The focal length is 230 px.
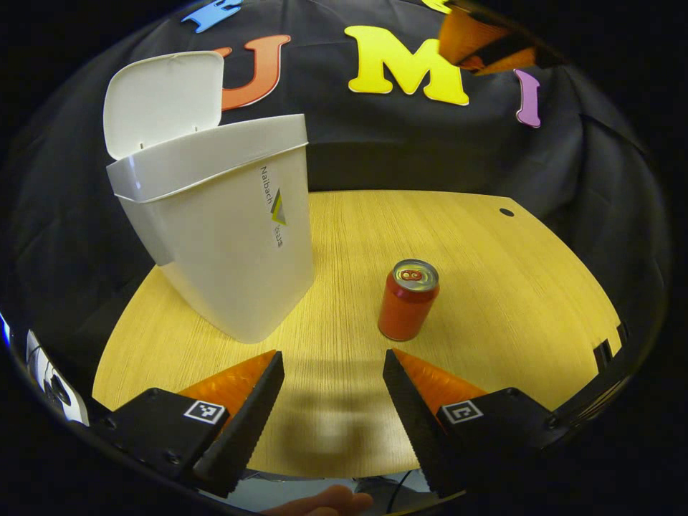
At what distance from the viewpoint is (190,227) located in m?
0.14

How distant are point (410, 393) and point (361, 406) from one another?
6.33 inches

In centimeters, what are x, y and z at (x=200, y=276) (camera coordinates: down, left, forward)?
(1.8, 12.7, 17.4)

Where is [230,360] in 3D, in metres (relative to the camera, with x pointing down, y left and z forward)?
(0.151, 0.147, 0.243)

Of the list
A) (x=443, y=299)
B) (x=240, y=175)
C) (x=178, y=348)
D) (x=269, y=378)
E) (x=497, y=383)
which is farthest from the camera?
(x=443, y=299)

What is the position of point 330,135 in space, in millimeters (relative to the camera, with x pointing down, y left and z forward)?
(-340, 30, 483)

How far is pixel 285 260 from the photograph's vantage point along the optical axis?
269 mm

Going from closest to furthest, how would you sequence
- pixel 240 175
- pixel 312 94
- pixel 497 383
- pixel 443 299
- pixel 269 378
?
pixel 269 378 → pixel 240 175 → pixel 497 383 → pixel 443 299 → pixel 312 94

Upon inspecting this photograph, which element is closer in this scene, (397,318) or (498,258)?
(397,318)

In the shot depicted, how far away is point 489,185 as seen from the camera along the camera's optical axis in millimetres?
603

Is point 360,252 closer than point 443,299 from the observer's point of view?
No

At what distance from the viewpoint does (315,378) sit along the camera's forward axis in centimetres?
23.5

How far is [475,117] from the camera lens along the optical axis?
44.9 centimetres

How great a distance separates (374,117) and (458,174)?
31.3cm

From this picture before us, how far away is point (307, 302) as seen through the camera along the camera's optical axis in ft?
1.09

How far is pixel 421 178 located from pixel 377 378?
0.58 meters

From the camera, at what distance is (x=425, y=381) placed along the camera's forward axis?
99 mm

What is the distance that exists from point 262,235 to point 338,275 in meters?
0.19

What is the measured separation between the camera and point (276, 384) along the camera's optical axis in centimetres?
11.7

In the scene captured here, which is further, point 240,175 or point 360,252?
point 360,252

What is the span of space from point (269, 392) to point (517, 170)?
0.87 meters

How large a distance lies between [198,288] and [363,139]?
20.41 inches

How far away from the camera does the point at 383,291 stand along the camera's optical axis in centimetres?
35.0
